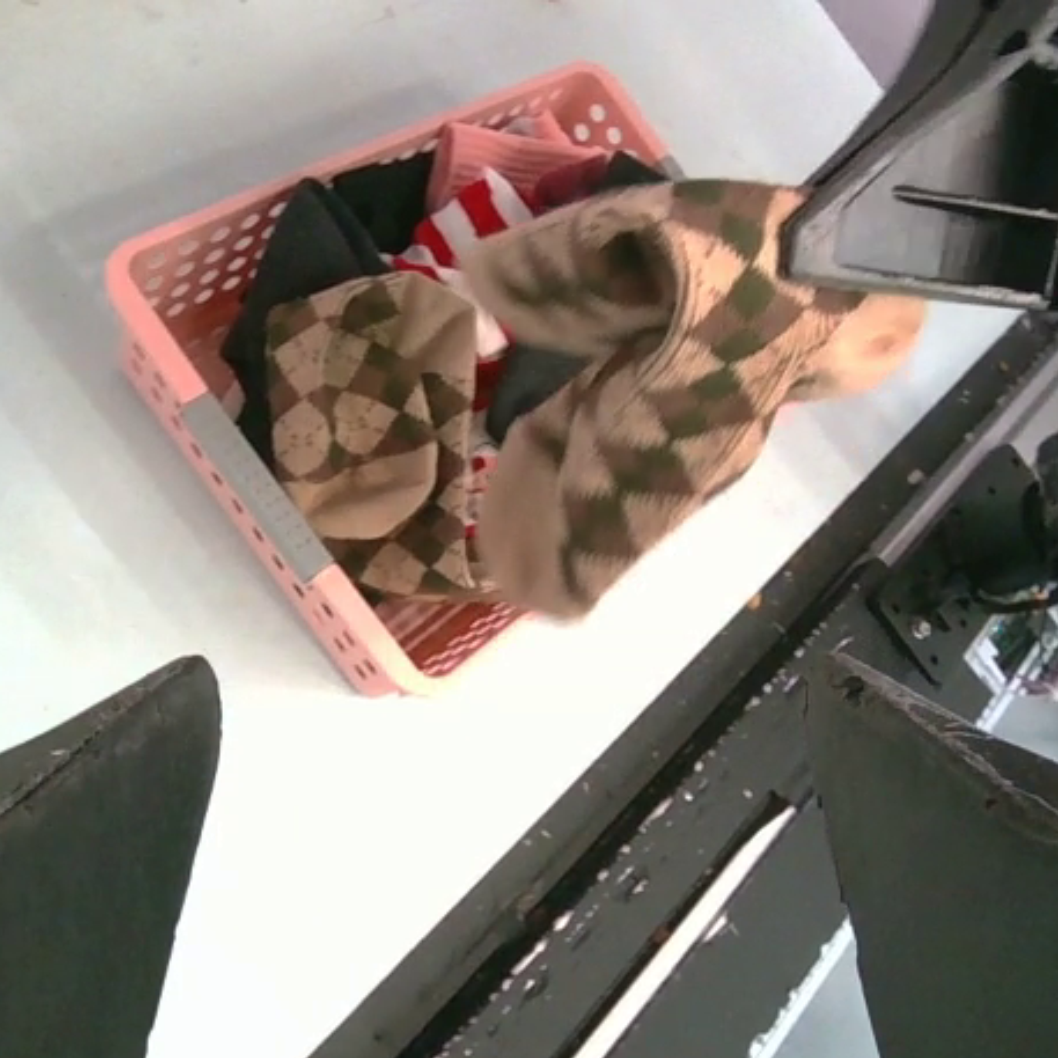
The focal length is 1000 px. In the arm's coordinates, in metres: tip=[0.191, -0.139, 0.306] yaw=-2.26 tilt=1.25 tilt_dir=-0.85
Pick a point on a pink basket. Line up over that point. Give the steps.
Pink basket: at (179, 267)
Going straight down, the gripper lands at: (209, 819)
Error right in the picture ≈ -0.041 m
Error up in the picture ≈ 0.212 m
Picture right, in the arm's axes = (cos(yaw), sin(yaw)) = (cos(-2.26), sin(-2.26)) = (-0.636, -0.772)
Picture up, in the arm's axes = (-sin(yaw), cos(yaw)) = (0.772, -0.636)
Move = error right × picture right + error up × picture up = -0.041 × (-0.636, -0.772) + 0.212 × (0.772, -0.636) = (0.190, -0.103) m
New position = tip + move = (0.191, -0.139) + (0.190, -0.103) = (0.381, -0.242) m
Distance to move = √(0.190² + (-0.103)²) = 0.216 m
Already lined up (within 0.02 m)? 0.216 ≥ 0.02, so no
